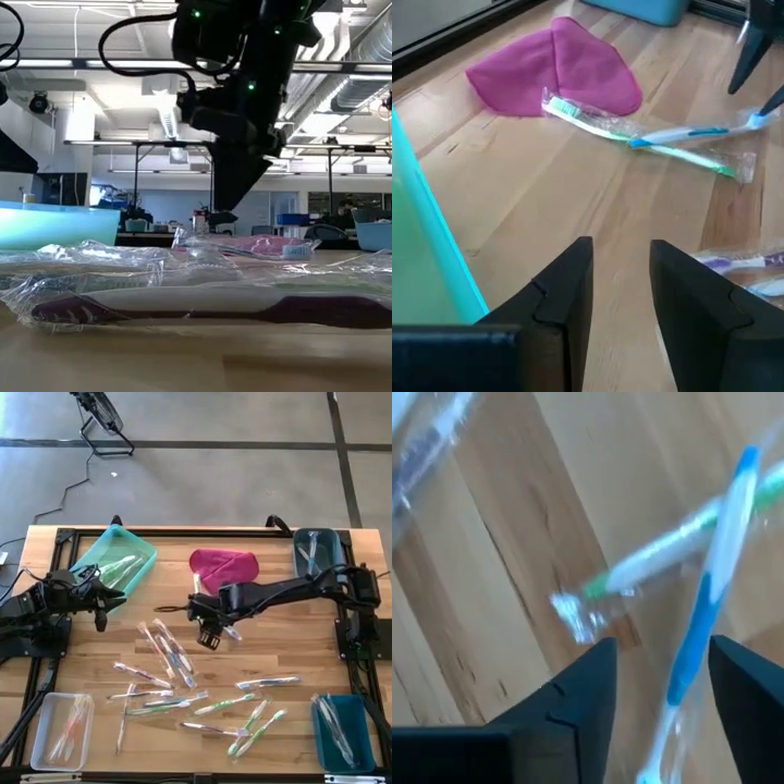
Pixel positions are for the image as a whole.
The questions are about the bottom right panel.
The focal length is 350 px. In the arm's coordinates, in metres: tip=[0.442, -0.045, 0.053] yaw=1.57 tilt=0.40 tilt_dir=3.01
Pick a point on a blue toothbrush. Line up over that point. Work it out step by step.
Blue toothbrush: pixel (708, 599)
Going straight down, the gripper lands at: (650, 630)
Gap right in the picture ≈ 0.021 m
Gap up in the picture ≈ 0.015 m
Picture right, in the arm's axes = (cos(yaw), sin(yaw)) = (cos(1.57), sin(1.57)) = (0.001, 1.000)
Picture up, in the arm's axes = (-sin(yaw), cos(yaw)) = (-1.000, 0.001)
Move = gap right × picture right + gap up × picture up = 0.021 × (0.001, 1.000) + 0.015 × (-1.000, 0.001) = (-0.015, 0.021) m
New position = tip + move = (0.442, -0.045) + (-0.015, 0.021) = (0.427, -0.024) m
Distance to move = √((-0.015)² + 0.021²) = 0.026 m
Already lined up (within 0.02 m)? 0.026 ≥ 0.02, so no
